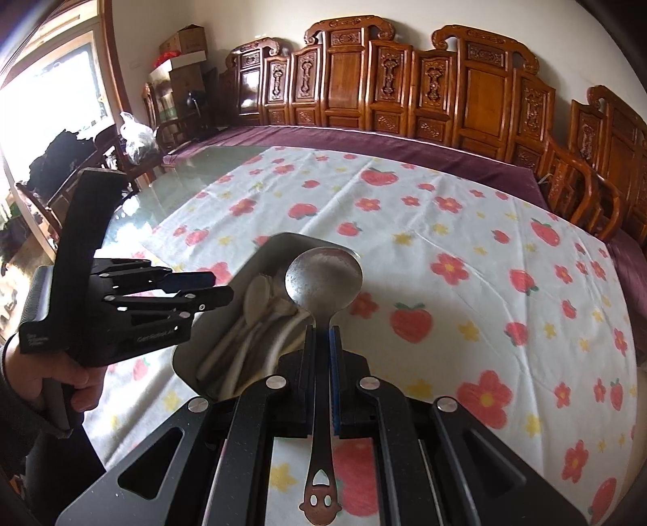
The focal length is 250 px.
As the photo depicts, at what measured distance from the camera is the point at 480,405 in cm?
18.6

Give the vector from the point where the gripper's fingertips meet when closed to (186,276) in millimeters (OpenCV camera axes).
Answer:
(-122, -34, 70)

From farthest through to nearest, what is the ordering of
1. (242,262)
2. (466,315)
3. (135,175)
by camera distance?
(135,175) > (242,262) > (466,315)

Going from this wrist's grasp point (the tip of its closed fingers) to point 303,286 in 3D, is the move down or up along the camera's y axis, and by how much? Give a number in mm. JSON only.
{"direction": "up", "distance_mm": 29}

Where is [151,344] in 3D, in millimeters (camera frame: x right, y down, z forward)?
(-97, 41, 113)

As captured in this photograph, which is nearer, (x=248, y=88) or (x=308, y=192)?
(x=308, y=192)

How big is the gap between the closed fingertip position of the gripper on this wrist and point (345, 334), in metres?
0.139

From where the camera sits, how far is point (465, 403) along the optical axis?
0.629ft

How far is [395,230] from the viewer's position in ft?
1.217

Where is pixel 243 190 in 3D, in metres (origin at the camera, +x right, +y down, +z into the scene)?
(-0.173, -0.181, 0.509)

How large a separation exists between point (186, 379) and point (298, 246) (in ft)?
0.654

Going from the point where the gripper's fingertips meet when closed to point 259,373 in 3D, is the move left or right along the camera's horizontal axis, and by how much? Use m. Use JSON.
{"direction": "left", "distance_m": 0.063}

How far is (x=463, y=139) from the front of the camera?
875 mm

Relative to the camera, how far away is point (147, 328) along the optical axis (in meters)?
0.110

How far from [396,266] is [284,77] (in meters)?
1.460

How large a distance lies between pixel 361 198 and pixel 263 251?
0.234 meters

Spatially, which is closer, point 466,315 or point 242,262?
point 466,315

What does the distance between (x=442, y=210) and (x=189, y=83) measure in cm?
195.4

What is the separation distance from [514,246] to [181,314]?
18.09 inches

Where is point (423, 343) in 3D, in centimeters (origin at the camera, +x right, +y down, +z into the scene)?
(10.8, 7.5, 24.4)

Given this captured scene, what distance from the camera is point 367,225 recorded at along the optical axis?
1.256 ft

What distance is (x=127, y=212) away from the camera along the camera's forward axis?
56.2 centimetres

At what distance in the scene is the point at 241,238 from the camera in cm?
39.3

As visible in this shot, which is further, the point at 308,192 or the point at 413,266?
the point at 308,192

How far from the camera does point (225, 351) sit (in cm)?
25.7

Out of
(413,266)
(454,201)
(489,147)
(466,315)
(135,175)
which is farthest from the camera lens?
(135,175)

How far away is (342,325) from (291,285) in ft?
0.489
